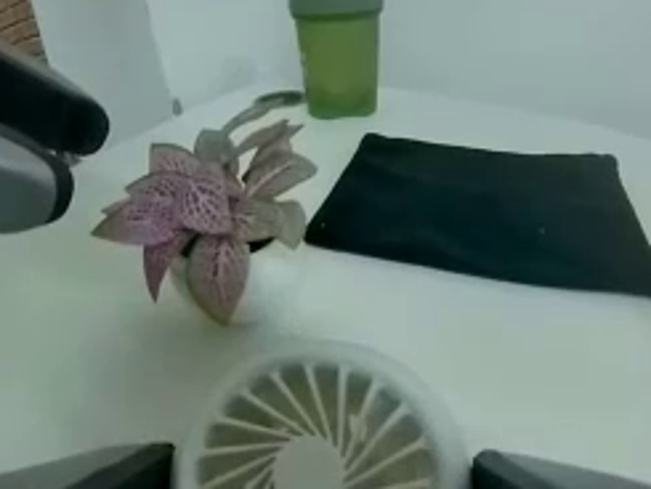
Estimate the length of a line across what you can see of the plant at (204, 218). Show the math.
Physical size ~ 8.3 cm
Opposite edges: (146, 283), (290, 123)
Size in the image = sqrt((290 - 146)**2 + (283 - 123)**2) = 215 px
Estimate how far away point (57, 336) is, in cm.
19.0
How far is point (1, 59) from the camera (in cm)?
12.5
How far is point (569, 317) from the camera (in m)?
0.175
